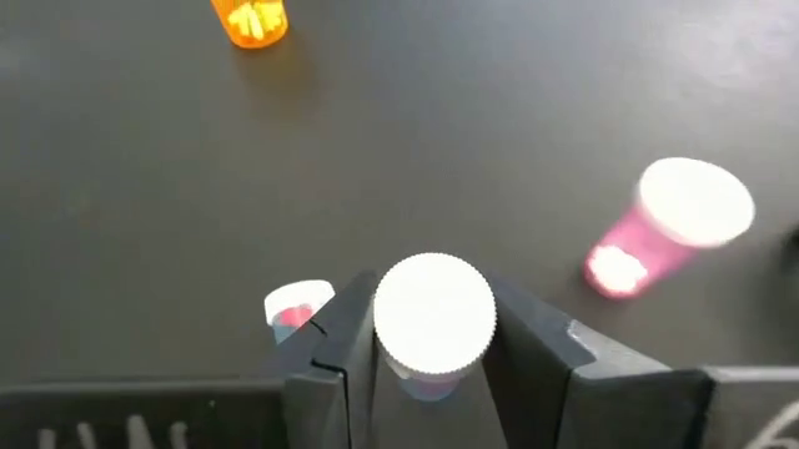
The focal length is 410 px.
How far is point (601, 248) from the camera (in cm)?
15.6
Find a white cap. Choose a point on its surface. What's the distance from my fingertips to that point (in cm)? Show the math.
Where the fingertips would meet: at (436, 293), depth ≈ 10.9 cm
White cap: at (436, 316), depth ≈ 8.6 cm
Forward = object depth - fingertip depth = 8.6 - 10.9 = -2.3 cm
Right of the fingertips ≈ -0.2 cm
Down from the fingertips ≈ 0.1 cm
Distance = sqrt(forward^2 + right^2 + down^2) = sqrt((-2.3)^2 + (-0.2)^2 + 0.1^2) = 2.3 cm
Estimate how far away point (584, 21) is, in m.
0.247
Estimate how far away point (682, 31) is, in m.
0.237
